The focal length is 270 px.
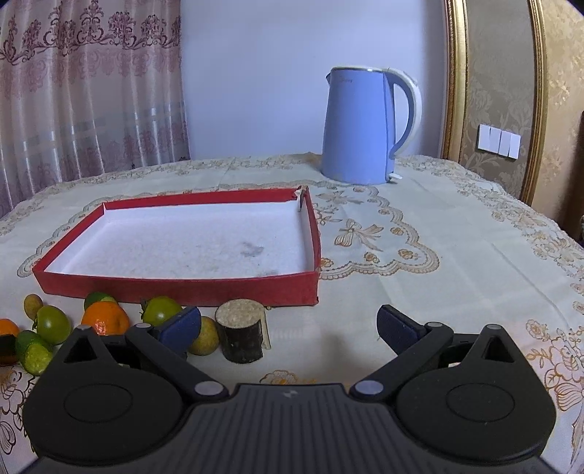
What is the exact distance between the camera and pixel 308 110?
3.510 feet

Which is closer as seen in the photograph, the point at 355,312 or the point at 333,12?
the point at 355,312

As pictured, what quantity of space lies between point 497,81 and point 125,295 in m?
1.115

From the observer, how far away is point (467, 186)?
1.727 feet

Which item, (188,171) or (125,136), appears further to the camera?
(125,136)

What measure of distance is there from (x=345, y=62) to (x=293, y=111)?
12.35 inches

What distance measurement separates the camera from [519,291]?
0.220 metres

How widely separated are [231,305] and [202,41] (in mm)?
1384

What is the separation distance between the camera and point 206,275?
0.865 feet

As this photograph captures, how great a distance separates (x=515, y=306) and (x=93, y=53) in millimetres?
1382

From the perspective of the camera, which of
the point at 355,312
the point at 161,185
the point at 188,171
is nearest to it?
the point at 355,312

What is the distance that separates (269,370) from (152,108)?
1.367 meters

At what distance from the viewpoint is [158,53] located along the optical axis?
99.5cm

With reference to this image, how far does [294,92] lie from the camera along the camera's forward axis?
41.20 inches

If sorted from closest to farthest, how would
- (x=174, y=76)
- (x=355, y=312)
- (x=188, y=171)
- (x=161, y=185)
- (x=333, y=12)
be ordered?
(x=355, y=312), (x=161, y=185), (x=188, y=171), (x=333, y=12), (x=174, y=76)

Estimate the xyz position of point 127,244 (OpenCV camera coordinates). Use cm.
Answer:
(-21.2, 0.2, 31.1)

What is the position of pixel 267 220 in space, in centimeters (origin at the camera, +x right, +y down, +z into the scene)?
(-2.9, -3.0, 35.9)

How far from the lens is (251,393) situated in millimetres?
55

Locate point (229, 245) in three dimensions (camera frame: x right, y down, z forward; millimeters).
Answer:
(-69, 4, 309)

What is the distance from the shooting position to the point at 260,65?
1023mm

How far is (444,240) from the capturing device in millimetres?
319

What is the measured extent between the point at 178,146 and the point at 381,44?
111.2cm

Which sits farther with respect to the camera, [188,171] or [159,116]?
[159,116]
